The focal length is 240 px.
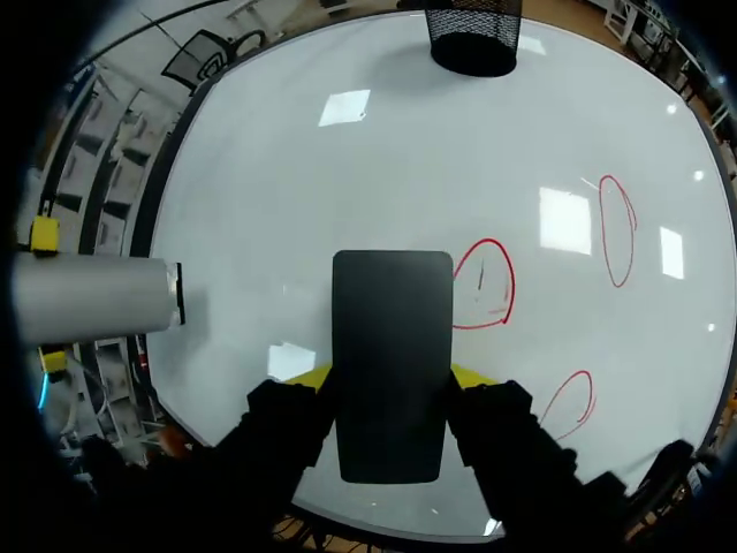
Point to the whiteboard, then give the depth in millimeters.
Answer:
[344,173], 160 millimeters

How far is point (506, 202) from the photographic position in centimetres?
13.2

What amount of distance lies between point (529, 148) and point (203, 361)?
339mm

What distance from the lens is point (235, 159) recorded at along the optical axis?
0.641 ft

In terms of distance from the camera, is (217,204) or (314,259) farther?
(217,204)

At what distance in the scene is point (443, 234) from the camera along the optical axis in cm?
14.0

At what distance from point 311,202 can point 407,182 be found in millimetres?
70

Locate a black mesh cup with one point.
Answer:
[475,28]

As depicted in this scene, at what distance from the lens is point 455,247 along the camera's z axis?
138 millimetres

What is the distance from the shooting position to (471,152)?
0.140 meters

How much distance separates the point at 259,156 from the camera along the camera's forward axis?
18.6 centimetres

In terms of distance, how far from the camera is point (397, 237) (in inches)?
5.78

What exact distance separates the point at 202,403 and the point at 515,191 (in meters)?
0.349

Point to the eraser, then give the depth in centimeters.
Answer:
[392, 357], 9.0 centimeters

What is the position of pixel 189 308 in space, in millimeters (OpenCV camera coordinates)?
(-208, 33, 194)

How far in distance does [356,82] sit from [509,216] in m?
0.179

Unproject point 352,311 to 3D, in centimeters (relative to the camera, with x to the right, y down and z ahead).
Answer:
(-1.2, 1.3, 9.1)

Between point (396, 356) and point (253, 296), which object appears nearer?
point (396, 356)

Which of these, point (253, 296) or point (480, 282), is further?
point (253, 296)

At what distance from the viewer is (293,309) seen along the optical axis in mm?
160
